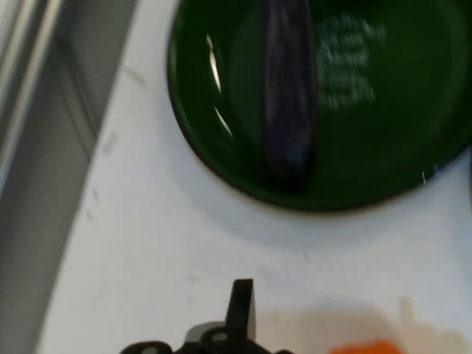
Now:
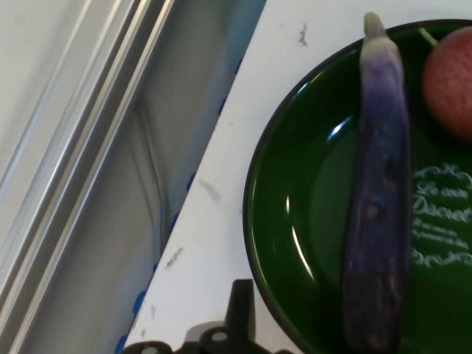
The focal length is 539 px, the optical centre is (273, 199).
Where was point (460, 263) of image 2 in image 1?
[363, 99]
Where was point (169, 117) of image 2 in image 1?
[97, 62]
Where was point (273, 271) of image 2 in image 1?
[198, 126]
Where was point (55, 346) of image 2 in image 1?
[10, 293]
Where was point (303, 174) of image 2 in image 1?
[218, 44]
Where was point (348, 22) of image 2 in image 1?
out of view
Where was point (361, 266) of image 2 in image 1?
[272, 94]
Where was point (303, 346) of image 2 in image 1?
[231, 179]
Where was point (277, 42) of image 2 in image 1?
out of view
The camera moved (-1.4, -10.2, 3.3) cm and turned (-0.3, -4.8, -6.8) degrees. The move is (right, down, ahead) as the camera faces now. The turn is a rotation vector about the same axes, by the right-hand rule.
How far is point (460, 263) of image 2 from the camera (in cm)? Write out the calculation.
Same point in image 1: (363, 99)
Lens distortion: small
Without the rotation = (363, 99) rotated by (0.3, 4.8, 6.8) degrees = (422, 108)
Parallax in y = 108 - 263 = -155 px
Pixels from centre = 108 - 199 = -91 px
Depth = (focal length · move down - pixels from centre · move ahead) / parallax = (539 · (-10.2) - (-91) · 3.3) / (-155) = (-5497.8 - (-300.3)) / (-155) = -5197.5 / (-155) = 33.5 cm
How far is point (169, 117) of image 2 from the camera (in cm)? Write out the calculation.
Same point in image 1: (97, 62)
Lens distortion: small
Without the rotation = (97, 62) rotated by (0.3, 4.8, 6.8) degrees = (163, 45)
Parallax in y = 45 - 117 = -72 px
Pixels from centre = 45 - 199 = -154 px
Depth = (focal length · move down - pixels from centre · move ahead) / parallax = (539 · (-10.2) - (-154) · 3.3) / (-72) = (-5497.8 - (-508.2)) / (-72) = -4989.6 / (-72) = 69.3 cm
